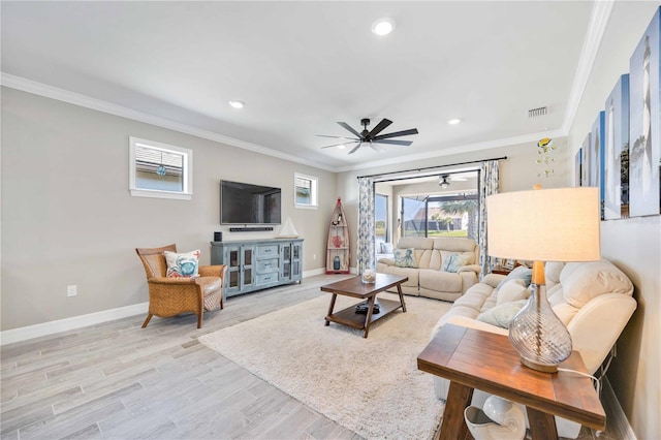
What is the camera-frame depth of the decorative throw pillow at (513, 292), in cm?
227.3
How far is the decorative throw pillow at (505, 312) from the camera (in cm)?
182.0
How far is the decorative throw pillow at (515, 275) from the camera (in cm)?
270.7
